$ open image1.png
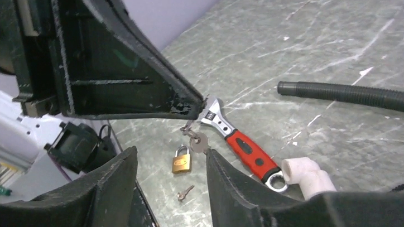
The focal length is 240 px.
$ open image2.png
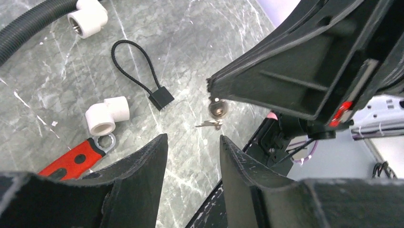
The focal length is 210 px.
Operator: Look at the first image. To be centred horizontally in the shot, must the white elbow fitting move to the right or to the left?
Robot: left
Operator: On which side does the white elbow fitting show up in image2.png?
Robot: left
